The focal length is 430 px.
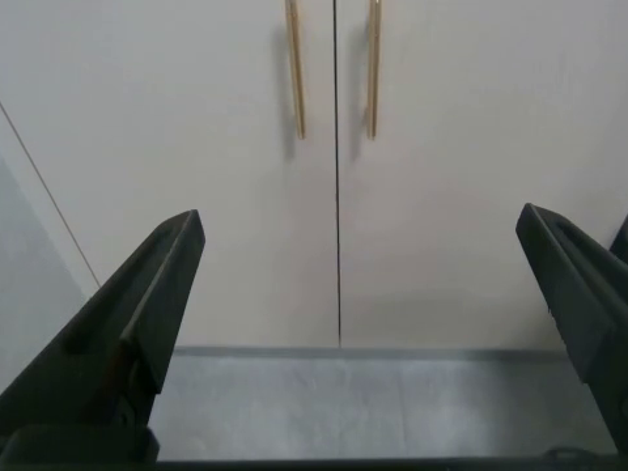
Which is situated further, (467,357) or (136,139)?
(467,357)

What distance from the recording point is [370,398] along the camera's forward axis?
32.37 inches

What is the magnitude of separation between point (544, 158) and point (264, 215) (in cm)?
37.5

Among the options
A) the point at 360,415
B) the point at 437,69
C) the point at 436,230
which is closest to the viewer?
the point at 437,69

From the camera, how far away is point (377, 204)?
1.899 ft

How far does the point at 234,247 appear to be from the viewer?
2.099ft

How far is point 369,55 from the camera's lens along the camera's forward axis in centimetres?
42.9

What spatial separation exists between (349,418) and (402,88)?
0.608 meters

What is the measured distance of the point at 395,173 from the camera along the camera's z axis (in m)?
0.546

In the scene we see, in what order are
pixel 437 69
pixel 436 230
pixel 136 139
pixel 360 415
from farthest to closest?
pixel 360 415 → pixel 436 230 → pixel 136 139 → pixel 437 69

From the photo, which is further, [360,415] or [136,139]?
[360,415]

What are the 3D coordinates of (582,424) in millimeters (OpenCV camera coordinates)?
(504, 354, 753)

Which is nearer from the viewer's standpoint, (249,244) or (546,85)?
(546,85)

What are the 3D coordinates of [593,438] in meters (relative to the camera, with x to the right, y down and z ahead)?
(0.511, 0.372, 0.733)

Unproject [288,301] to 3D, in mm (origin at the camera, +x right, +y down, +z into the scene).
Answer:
(-43, 113, 714)

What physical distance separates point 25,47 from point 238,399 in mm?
669

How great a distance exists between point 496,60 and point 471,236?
0.815ft

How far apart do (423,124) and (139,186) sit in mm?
378

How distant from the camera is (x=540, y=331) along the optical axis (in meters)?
0.736

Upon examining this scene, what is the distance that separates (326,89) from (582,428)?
0.764m

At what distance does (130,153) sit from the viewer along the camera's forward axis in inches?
21.44

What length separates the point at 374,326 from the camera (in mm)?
751

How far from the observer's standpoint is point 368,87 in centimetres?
44.8
